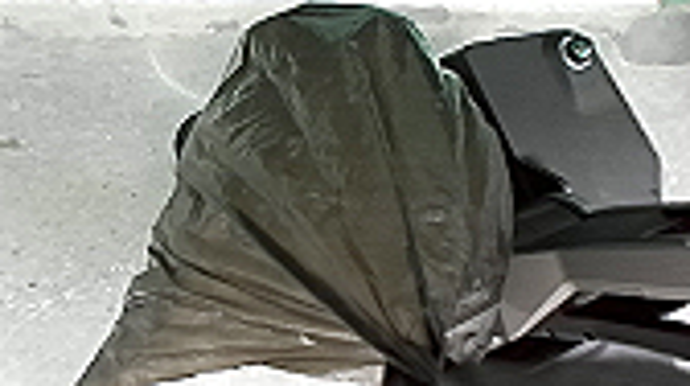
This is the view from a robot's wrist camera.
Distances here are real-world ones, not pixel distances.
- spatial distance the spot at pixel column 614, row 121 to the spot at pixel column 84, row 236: 89.5 cm
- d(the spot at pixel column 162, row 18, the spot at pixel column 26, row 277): 52.8 cm
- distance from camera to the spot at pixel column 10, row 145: 64.2 cm
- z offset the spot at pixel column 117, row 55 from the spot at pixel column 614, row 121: 14.5 cm
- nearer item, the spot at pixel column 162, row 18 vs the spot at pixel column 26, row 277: the spot at pixel column 26, row 277
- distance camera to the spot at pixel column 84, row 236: 66.1 cm
